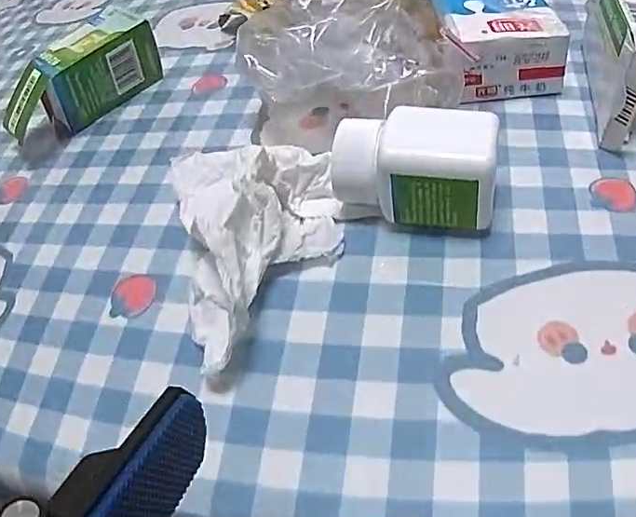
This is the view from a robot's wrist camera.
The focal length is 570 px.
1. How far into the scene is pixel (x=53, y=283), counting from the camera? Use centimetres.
26.6 cm
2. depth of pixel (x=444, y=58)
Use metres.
0.264 m
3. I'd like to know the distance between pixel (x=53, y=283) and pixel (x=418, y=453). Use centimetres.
19.2 cm
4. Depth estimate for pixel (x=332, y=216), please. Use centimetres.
25.6 cm
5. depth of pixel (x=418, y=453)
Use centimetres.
18.4 cm
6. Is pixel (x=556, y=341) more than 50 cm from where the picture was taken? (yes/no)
No
